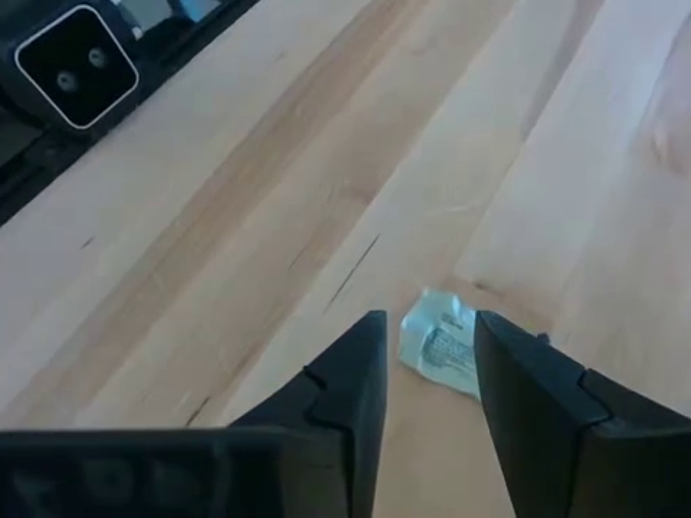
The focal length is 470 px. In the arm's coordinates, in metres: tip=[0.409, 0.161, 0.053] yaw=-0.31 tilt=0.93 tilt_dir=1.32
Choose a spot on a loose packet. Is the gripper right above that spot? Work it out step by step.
Loose packet: at (441, 346)
Where the gripper would land: (443, 406)
Offset right in the picture ≈ 0.000 m
Offset up in the picture ≈ 0.019 m
Picture right, in the arm's axes = (cos(yaw), sin(yaw)) = (cos(-0.31), sin(-0.31)) = (0.952, -0.305)
Picture up, in the arm's axes = (-sin(yaw), cos(yaw)) = (0.305, 0.952)
Move = offset right · picture right + offset up · picture up = 0.000 · (0.952, -0.305) + 0.019 · (0.305, 0.952) = (0.006, 0.018) m
Target = tip + move = (0.409, 0.161) + (0.006, 0.018) = (0.415, 0.179) m
Distance to move = √(0.006² + 0.018²) = 0.019 m
Lined up (within 0.02 m)? 0.019 < 0.02, so yes
